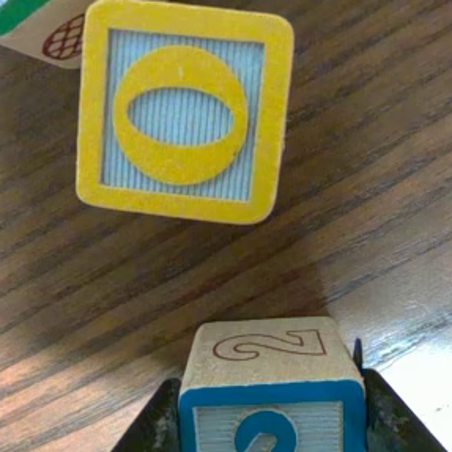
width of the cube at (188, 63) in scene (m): 0.029
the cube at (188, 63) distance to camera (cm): 7.2
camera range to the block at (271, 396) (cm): 7.9
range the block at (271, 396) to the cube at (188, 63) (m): 0.051
